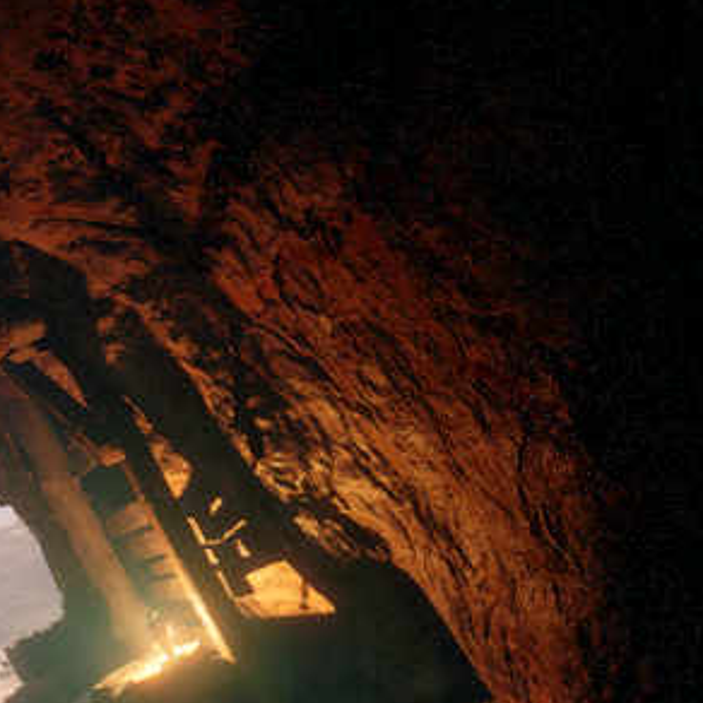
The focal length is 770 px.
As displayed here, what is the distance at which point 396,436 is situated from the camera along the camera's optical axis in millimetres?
4162

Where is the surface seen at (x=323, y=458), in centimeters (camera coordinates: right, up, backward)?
(-16, -71, -500)

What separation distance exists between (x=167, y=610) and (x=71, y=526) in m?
1.87

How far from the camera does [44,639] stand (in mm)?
11596

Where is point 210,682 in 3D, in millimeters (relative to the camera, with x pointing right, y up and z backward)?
(-1107, -2638, -6019)

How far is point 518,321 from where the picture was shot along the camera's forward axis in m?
2.90

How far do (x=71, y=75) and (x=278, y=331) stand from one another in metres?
1.60

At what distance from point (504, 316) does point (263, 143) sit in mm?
1523

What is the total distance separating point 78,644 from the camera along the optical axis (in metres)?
11.8

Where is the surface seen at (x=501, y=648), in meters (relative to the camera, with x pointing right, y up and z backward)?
(0.85, -1.70, -4.13)

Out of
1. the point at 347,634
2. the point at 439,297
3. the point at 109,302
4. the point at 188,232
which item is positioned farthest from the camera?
the point at 347,634

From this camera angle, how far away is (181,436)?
5.92 m

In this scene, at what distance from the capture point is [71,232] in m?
4.96

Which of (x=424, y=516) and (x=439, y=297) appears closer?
(x=439, y=297)

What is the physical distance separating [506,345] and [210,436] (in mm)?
3277

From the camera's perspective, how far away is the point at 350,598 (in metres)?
5.61

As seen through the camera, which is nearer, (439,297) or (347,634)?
(439,297)

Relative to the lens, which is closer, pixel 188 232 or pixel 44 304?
pixel 188 232

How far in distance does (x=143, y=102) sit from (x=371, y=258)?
1671mm

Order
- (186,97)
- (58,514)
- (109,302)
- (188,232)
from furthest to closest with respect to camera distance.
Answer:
(58,514)
(109,302)
(188,232)
(186,97)

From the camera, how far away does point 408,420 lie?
3.97m

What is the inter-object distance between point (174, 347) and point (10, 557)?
1534 inches

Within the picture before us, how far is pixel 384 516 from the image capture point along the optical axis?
484 cm
